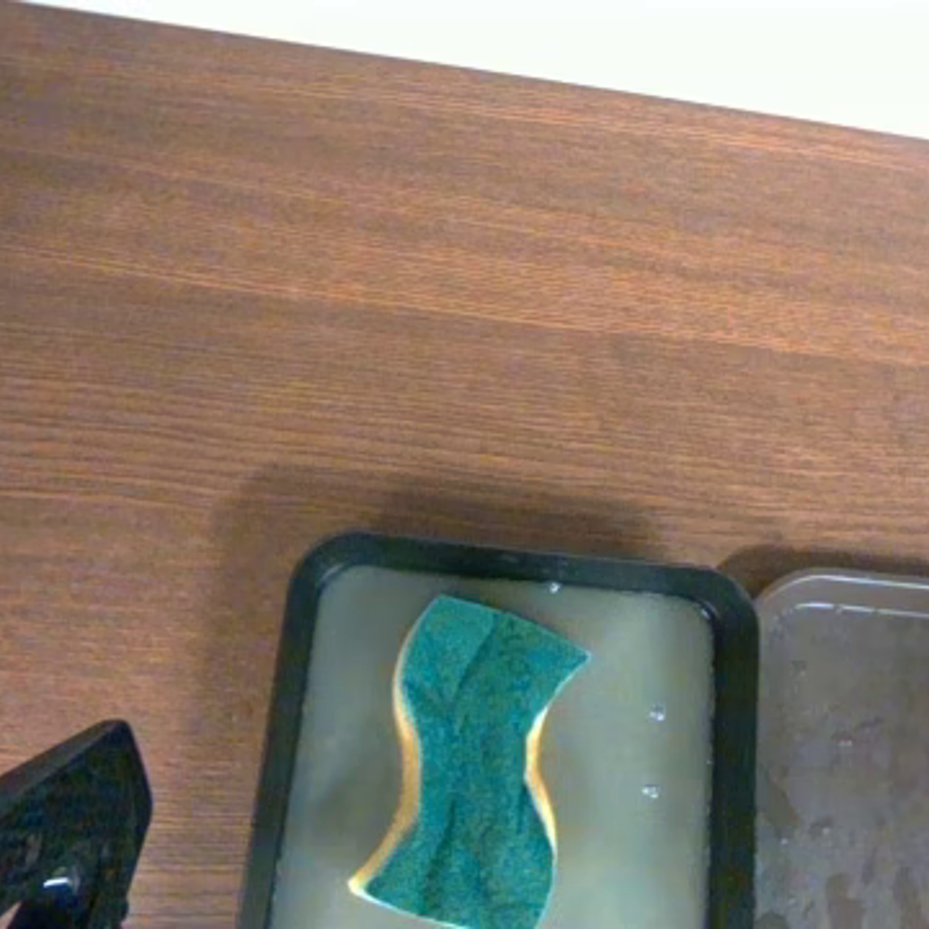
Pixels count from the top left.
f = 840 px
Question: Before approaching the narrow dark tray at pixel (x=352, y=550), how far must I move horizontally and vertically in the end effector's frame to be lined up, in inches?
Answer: Move the gripper 3.5 inches to the left and 4.4 inches down.

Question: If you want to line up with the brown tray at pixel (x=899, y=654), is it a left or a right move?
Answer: It's right for the brown tray at pixel (x=899, y=654).

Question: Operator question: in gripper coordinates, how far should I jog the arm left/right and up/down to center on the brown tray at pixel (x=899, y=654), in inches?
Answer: Aligning the claw with the brown tray at pixel (x=899, y=654) in the gripper frame takes 6.2 inches to the right and 7.1 inches down.

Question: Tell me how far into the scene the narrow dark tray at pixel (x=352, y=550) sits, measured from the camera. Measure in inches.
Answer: Around 13.7 inches.

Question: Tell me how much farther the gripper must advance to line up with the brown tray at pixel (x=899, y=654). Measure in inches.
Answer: Estimated 9.5 inches.

